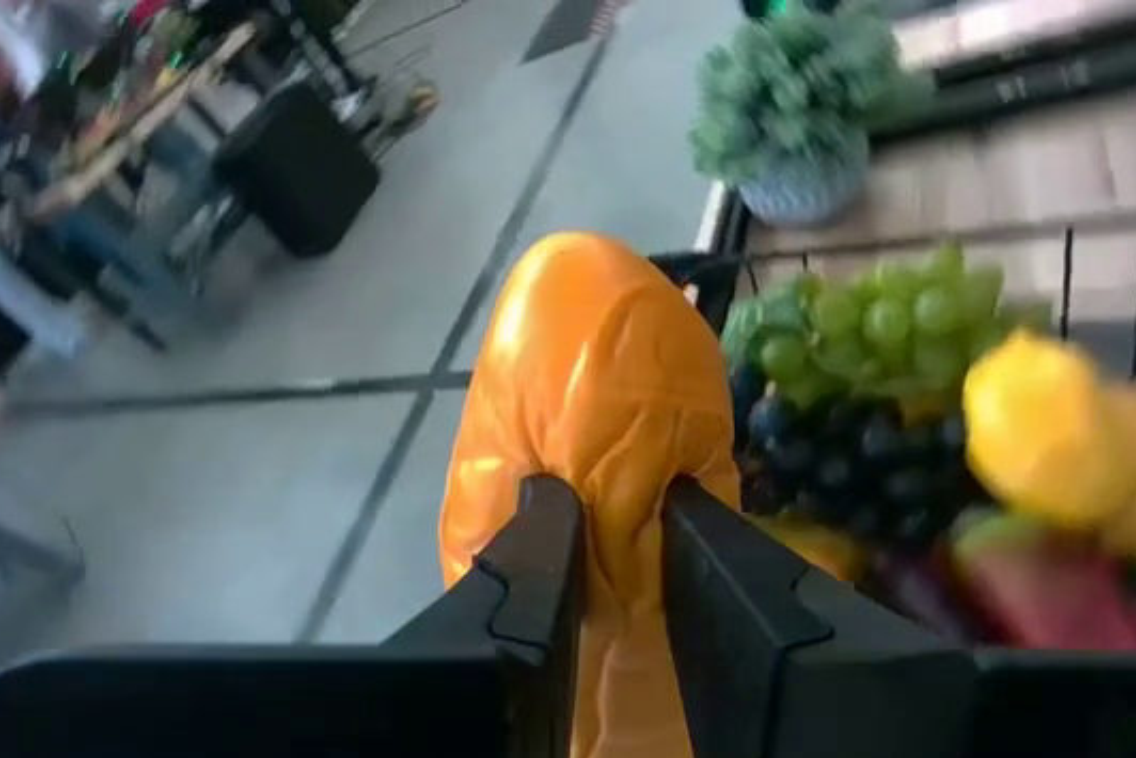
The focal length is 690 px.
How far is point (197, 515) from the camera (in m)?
2.337
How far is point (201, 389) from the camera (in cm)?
295.5
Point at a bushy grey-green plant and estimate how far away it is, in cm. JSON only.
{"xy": [803, 84], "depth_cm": 43.2}
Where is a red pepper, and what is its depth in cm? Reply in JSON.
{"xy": [1040, 583], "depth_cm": 20.7}
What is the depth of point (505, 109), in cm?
343.3
